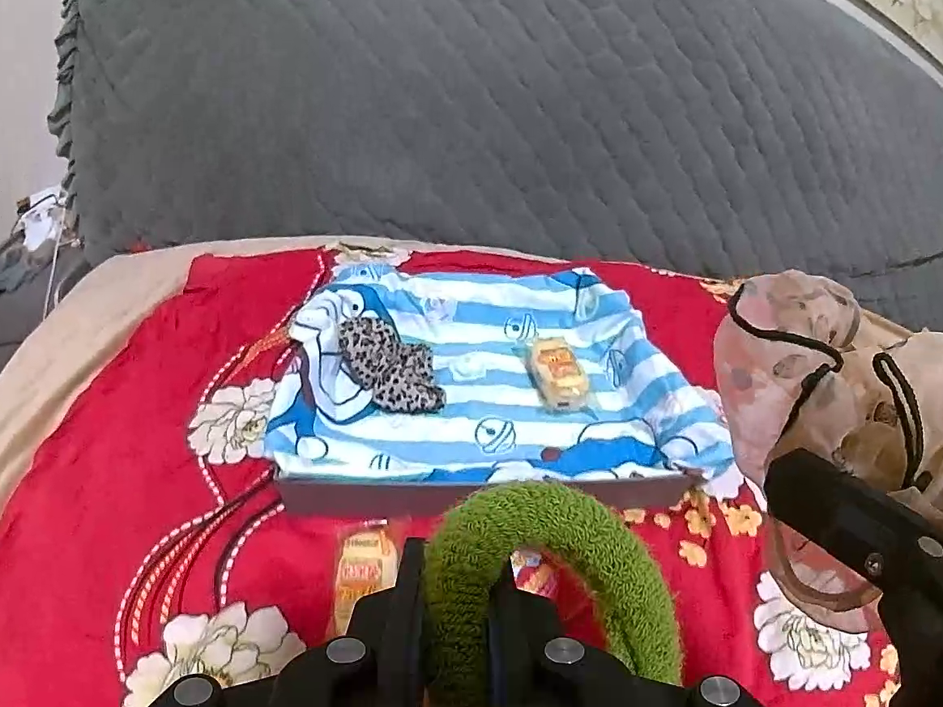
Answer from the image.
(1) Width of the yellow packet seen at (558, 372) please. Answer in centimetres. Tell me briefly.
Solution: The yellow packet seen at (558, 372) measures 4.7 centimetres across.
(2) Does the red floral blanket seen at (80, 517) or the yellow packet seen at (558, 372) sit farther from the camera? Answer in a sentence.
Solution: Measured from the camera, the farther of the red floral blanket seen at (80, 517) and the yellow packet seen at (558, 372) is the yellow packet.
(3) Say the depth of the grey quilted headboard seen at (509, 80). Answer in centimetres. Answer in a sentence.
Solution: The z-distance from the camera to the grey quilted headboard seen at (509, 80) is 58.5 centimetres.
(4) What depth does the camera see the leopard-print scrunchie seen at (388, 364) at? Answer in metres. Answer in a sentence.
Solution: In this image, the depth of the leopard-print scrunchie seen at (388, 364) is roughly 0.423 metres.
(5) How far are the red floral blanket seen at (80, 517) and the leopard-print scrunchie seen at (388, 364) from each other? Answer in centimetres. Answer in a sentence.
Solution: The red floral blanket seen at (80, 517) and the leopard-print scrunchie seen at (388, 364) are 29.2 centimetres apart.
